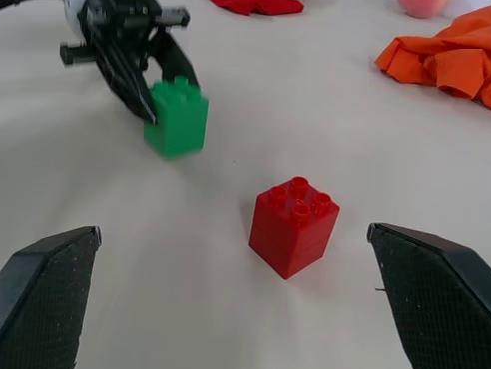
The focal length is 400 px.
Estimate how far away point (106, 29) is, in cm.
26.9
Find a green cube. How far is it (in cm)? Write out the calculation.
Location: (178, 134)
Opposite edges: (172, 156), (181, 77)
Span in the image = √((181 - 172)² + (156 - 77)²) = 80 px
Actual span ≈ 5.5 cm
Distance = focal length × actual span / span in the image = 400 × 5.5 / 80 = 27.5 cm
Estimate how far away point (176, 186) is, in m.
0.266
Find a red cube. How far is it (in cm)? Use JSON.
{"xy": [295, 216], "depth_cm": 19.1}
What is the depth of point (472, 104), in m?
0.407
